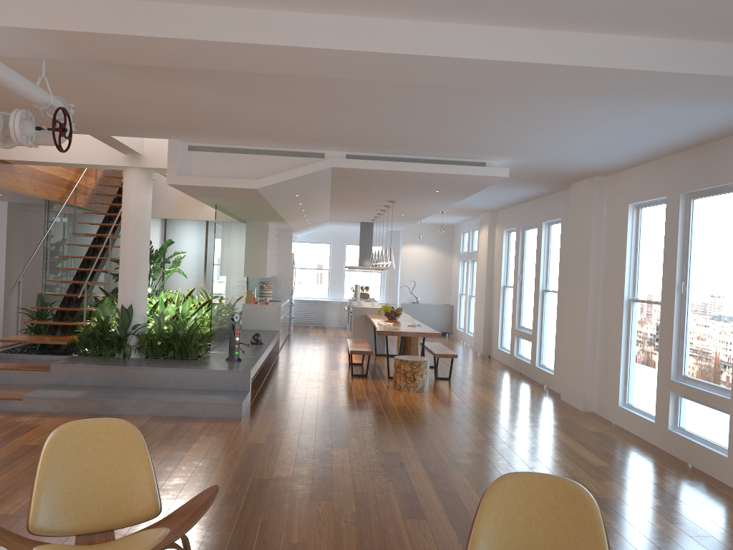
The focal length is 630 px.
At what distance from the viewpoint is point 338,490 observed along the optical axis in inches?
171

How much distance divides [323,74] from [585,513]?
2.63m

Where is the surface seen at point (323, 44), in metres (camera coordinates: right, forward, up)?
(-0.21, 3.20, 1.16)

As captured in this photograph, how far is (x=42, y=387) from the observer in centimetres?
665

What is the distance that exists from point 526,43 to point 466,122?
5.64 feet

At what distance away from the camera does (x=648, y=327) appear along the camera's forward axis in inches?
249

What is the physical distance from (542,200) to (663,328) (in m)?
3.83

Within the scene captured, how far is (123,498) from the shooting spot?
2.95 meters

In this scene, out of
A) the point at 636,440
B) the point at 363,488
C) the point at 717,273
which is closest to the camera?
the point at 363,488

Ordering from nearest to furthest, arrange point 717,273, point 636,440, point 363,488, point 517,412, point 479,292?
point 363,488 → point 717,273 → point 636,440 → point 517,412 → point 479,292

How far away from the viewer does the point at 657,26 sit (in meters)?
3.17

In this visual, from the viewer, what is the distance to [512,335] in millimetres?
10552

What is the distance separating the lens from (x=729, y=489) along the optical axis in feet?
15.6

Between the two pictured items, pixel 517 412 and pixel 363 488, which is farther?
pixel 517 412

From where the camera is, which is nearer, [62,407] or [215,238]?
[62,407]

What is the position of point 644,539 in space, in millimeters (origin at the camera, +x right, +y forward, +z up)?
(1648, 3761, -1567)

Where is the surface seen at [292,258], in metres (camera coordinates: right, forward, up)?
(-1.61, 13.76, 0.35)

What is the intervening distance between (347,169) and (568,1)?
3.71 meters

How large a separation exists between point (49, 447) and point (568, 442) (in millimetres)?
4528

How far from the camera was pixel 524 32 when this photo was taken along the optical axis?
129 inches

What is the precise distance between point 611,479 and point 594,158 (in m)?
3.04

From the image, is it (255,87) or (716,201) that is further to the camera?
(716,201)

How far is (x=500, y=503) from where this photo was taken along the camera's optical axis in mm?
2495
